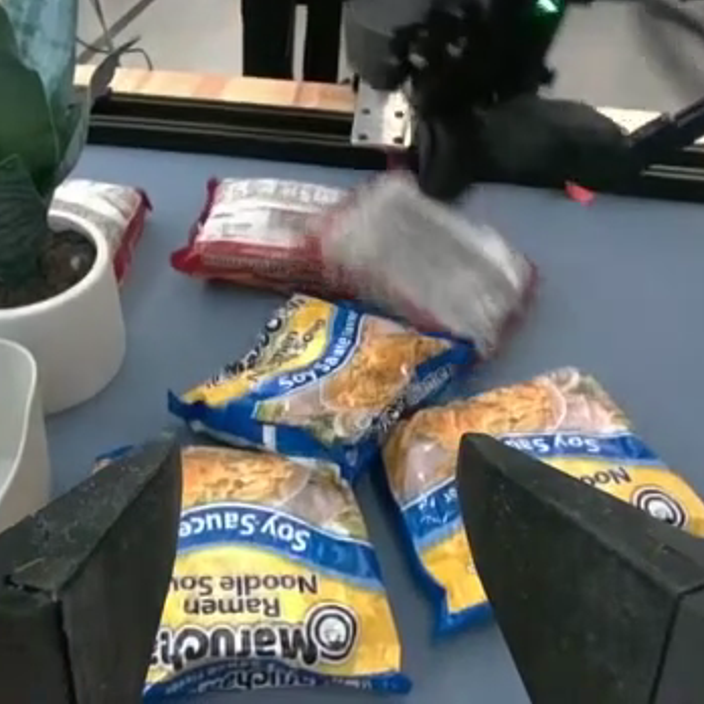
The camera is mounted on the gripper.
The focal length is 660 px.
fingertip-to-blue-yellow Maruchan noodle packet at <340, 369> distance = 9 inches
